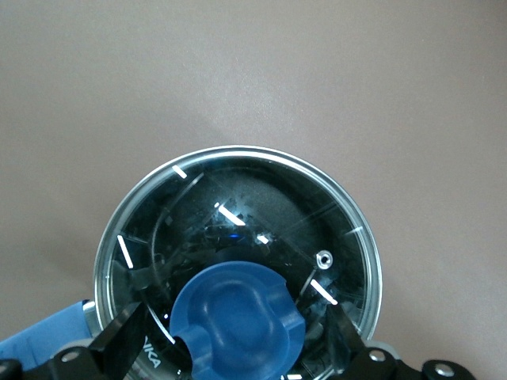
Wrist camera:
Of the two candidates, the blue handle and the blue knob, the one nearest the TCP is the blue knob.
